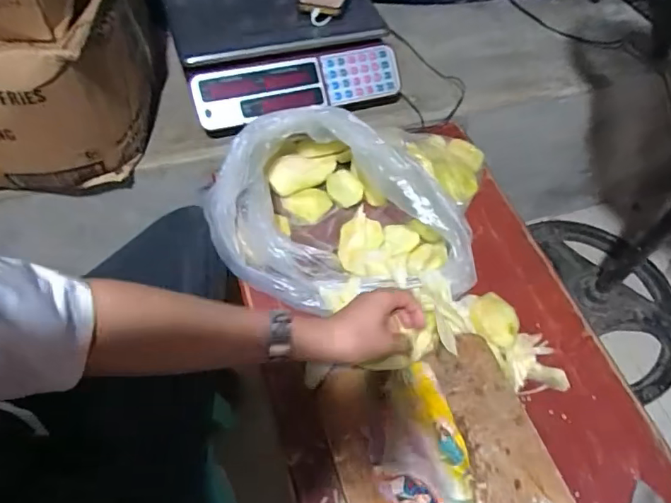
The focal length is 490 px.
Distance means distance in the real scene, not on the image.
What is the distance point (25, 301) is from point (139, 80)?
0.488 metres

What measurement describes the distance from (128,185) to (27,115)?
202 mm

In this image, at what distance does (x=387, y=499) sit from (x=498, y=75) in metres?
0.784

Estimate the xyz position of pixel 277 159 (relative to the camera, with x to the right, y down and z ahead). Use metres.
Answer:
(-0.090, -0.144, 0.764)

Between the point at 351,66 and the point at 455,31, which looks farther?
the point at 455,31

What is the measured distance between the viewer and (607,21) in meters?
1.080

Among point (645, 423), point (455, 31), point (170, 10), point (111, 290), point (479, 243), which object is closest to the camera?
point (111, 290)

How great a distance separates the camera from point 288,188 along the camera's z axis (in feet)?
2.511

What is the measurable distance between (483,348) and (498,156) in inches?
20.99

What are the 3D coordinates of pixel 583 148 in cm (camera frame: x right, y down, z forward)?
(56.2, -23.3, 107.7)

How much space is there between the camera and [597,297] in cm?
108.5

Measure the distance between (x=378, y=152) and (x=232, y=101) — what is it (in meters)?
0.272

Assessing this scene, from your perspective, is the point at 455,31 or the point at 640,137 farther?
the point at 640,137

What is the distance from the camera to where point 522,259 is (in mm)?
713

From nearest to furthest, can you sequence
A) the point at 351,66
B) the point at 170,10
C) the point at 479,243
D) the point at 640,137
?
1. the point at 479,243
2. the point at 351,66
3. the point at 170,10
4. the point at 640,137

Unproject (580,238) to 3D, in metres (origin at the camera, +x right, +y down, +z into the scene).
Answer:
(0.642, -0.034, 1.248)

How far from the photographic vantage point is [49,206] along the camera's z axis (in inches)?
30.85

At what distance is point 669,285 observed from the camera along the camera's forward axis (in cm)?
117.9

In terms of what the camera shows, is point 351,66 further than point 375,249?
Yes

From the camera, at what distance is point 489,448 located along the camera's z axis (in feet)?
1.825

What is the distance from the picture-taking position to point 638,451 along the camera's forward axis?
1.906 feet

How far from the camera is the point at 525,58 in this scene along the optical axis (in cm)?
97.0

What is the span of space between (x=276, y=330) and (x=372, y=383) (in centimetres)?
18.0
